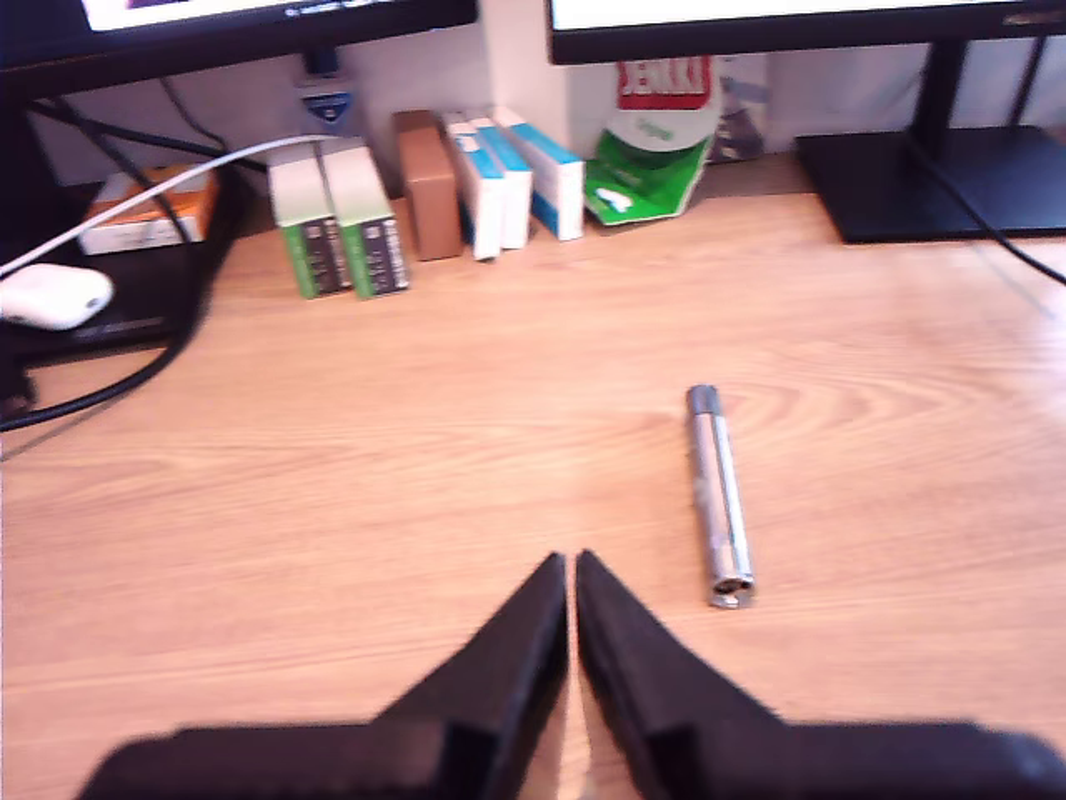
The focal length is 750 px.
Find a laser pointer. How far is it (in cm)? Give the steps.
Location: (722, 495)
Endpoints: (695, 499), (740, 492)
Size in the image = sqrt((740 - 695)**2 + (499 - 492)**2) = 46 px
Physical size ~ 1.7 cm
Depth = focal length * physical size / size in the image = 750 * 1.7 / 46 = 27.7 cm
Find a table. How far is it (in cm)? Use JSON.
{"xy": [333, 467], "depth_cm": 33.9}
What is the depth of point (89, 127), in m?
0.490
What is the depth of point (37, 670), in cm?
26.4
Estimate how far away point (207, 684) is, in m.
0.256
